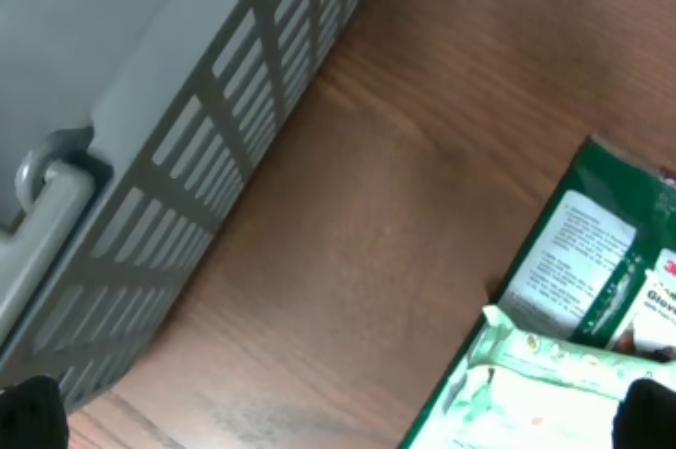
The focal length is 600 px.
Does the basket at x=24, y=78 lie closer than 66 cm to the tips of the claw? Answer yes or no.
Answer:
Yes.
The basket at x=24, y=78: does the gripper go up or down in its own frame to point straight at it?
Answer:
Down.
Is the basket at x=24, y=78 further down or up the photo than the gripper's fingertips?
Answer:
Up.
